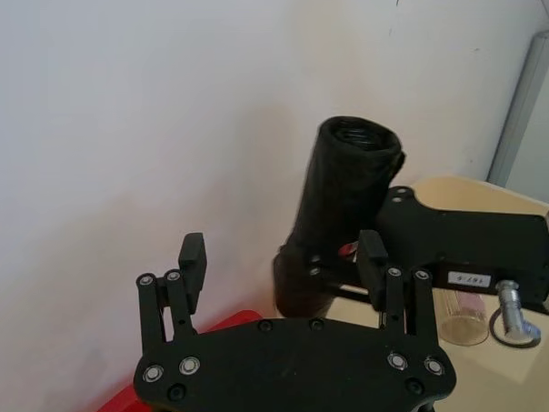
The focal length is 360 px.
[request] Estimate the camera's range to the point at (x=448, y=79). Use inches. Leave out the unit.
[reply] 18.8
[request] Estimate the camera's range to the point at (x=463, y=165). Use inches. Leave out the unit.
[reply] 25.8
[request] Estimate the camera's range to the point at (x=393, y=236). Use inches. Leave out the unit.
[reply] 7.4
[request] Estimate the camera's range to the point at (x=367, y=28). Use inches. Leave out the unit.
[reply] 12.6
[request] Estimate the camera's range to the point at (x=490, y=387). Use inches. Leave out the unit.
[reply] 13.5
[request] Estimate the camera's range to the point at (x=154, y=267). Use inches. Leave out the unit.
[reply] 10.5
